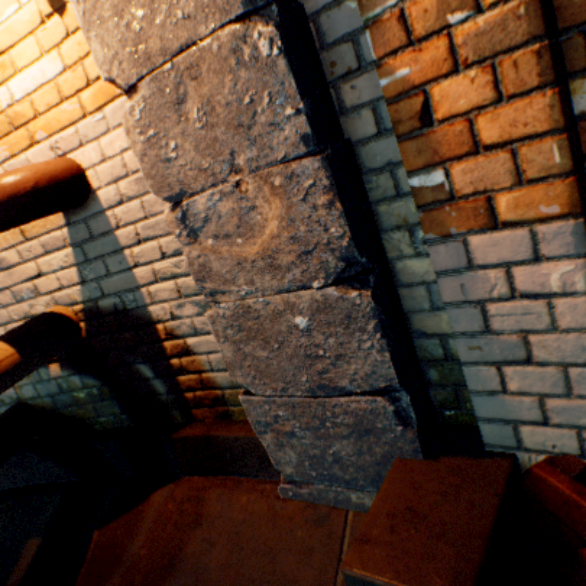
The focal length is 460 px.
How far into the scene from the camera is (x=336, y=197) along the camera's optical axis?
1.25m

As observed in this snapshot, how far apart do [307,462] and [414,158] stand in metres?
1.16

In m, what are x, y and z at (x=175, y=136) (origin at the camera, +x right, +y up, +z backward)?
(-0.37, 0.49, -1.43)

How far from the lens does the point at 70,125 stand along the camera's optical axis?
6.14 feet

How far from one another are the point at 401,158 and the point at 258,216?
0.45 m

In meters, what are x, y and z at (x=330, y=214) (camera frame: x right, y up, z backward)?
(0.10, 0.22, -1.28)

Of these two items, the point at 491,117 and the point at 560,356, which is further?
the point at 560,356

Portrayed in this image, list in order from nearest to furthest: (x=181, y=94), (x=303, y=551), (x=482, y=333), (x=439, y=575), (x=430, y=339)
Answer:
(x=439, y=575) → (x=482, y=333) → (x=181, y=94) → (x=430, y=339) → (x=303, y=551)

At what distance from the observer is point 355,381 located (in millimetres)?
1476

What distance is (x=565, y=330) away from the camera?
1143 mm

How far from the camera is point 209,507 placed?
207 centimetres

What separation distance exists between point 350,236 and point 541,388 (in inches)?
25.1

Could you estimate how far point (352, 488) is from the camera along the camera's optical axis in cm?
169

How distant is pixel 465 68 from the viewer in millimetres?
1018

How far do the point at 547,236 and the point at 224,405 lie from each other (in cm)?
155

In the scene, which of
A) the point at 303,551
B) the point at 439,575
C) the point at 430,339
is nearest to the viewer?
the point at 439,575

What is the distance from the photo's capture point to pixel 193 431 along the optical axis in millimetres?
2183

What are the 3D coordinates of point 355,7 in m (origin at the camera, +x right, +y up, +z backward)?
(0.16, 0.75, -1.20)

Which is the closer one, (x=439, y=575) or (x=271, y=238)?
(x=439, y=575)

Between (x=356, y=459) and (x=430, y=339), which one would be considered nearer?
(x=430, y=339)

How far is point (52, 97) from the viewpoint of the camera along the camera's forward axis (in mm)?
1852

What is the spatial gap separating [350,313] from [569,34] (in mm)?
847

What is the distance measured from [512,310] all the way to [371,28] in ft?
2.55
